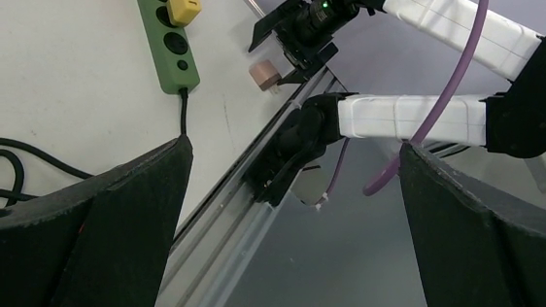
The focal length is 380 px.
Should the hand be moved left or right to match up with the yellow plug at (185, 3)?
Left
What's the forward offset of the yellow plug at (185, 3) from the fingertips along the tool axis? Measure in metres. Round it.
0.35 metres
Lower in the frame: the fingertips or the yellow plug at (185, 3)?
The fingertips
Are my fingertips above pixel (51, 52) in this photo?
No
